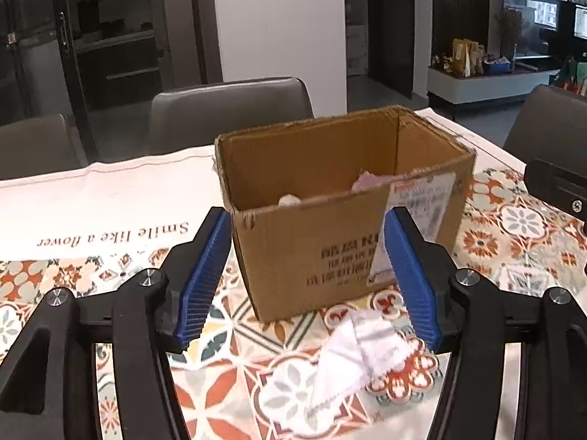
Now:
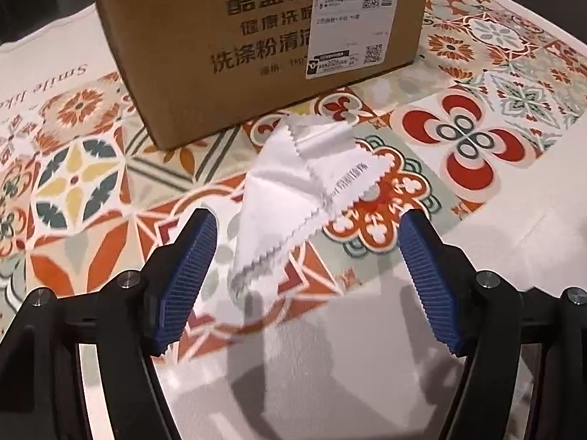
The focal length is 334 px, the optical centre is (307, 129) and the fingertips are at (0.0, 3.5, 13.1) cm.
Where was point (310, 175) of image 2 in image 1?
[361, 355]
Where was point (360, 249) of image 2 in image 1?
[386, 400]
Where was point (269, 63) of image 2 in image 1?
[343, 279]
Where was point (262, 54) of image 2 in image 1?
[339, 275]
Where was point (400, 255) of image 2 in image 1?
[409, 405]
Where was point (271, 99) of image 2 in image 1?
[341, 296]
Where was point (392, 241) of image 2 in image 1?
[406, 396]
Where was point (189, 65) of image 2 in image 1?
[292, 282]
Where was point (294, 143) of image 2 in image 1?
[354, 332]
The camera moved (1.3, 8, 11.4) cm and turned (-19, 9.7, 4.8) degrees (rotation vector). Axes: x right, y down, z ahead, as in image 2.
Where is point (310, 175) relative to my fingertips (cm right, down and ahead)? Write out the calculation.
Match in image 1: (361, 355)
Lens distortion: too large to triangulate
Estimated depth ≈ 19.5 cm
Right of the camera = (x - centre x) * depth / focal length = (310 - 307) * 19.5 / 334 = 0.2 cm
Down from the camera = (y - centre y) * depth / focal length = (175 - 129) * 19.5 / 334 = 2.7 cm
Offset = (right, down, depth) - fingertips = (0.2, 2.7, 19.5) - (0.0, 3.5, 13.1) = (0.2, -0.8, 6.4) cm
Between the fingers? no
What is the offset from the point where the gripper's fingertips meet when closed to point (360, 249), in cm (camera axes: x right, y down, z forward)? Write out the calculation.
Match in image 1: (386, 400)
Lens distortion: too large to triangulate
Estimated depth ≈ 16.3 cm
Right of the camera ≈ 2.7 cm
Down from the camera ≈ 6.2 cm
Offset = (right, down, depth) - fingertips = (2.7, 6.2, 16.3) - (0.0, 3.5, 13.1) = (2.7, 2.7, 3.2) cm
Between the fingers? no
